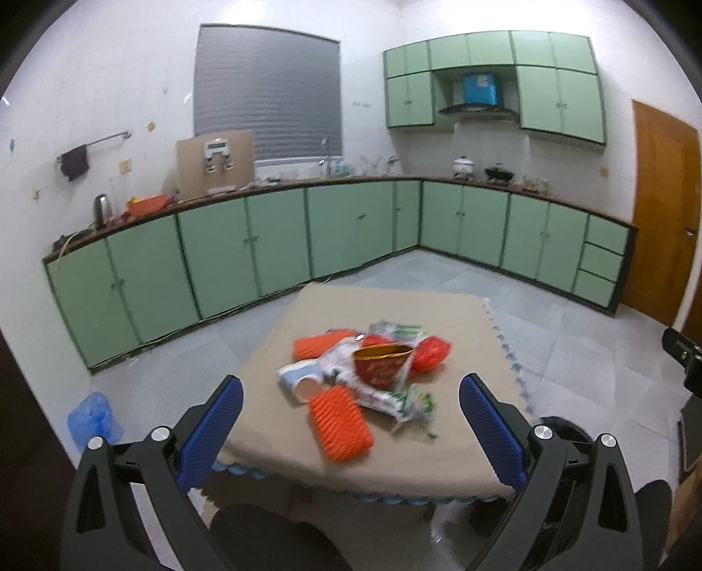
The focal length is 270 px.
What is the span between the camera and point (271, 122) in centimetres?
178.0

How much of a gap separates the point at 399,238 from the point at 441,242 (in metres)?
0.44

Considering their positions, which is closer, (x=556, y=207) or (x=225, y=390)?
(x=225, y=390)

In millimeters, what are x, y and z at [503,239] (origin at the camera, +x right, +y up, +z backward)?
(1320, 511, -2020)

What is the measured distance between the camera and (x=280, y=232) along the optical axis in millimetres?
1679

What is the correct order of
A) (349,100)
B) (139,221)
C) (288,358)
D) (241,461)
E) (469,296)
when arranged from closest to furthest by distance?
(241,461) → (288,358) → (469,296) → (139,221) → (349,100)

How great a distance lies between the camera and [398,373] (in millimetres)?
438

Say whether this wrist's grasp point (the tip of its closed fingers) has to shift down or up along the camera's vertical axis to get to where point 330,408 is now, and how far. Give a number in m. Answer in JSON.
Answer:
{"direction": "down", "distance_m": 0.125}

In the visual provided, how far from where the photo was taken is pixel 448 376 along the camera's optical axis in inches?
18.45

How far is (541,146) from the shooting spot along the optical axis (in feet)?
5.79

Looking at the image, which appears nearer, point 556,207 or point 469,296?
point 469,296

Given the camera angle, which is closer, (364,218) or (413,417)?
(413,417)

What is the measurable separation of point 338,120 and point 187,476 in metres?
2.76

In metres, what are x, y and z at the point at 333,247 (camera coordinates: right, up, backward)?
(-0.135, 0.385, -2.018)

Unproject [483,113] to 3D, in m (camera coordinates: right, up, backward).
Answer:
(1.183, 1.658, -1.760)

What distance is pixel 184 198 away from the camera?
134.9cm

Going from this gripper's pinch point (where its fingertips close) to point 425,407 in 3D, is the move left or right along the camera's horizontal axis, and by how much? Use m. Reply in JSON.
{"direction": "right", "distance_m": 0.108}

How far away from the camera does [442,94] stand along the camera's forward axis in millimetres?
2084

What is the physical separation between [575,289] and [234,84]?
10.358 feet

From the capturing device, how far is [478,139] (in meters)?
2.23

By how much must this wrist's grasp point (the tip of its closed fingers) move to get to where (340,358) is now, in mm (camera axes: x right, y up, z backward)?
(-19, -71, -339)

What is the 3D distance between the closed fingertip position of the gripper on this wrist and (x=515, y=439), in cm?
8.4

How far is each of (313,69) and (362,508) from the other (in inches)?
117.57

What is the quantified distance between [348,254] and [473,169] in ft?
5.07

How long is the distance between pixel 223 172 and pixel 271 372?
151.8cm

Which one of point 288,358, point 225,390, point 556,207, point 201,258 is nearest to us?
point 225,390

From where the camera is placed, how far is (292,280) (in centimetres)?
187.3
